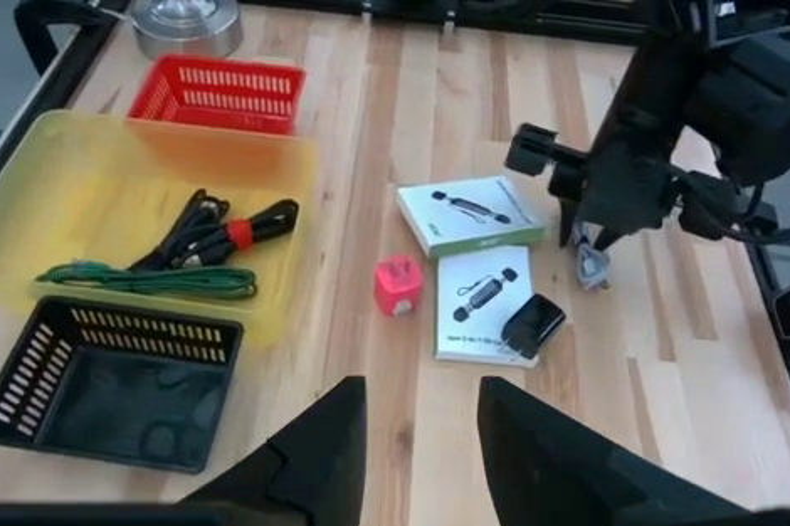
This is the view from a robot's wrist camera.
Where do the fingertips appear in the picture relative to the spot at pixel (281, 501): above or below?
above
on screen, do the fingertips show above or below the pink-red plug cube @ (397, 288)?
below
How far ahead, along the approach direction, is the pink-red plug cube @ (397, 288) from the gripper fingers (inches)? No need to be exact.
13
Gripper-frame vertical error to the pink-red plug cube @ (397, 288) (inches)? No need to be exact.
down 3
